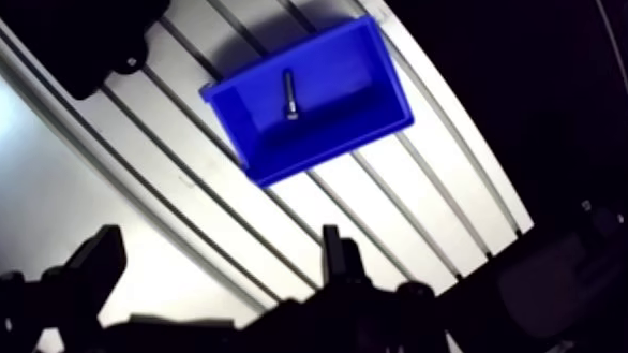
Determine the physical width of the blue bin.
10.1 centimetres
The blue bin is how far from the camera?
40.6 centimetres
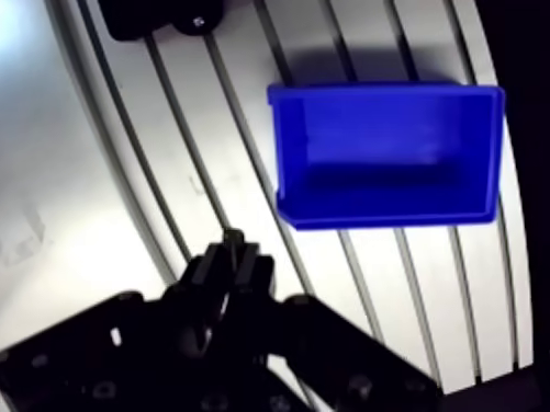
The blue bin is how far from the camera?
35.4 centimetres
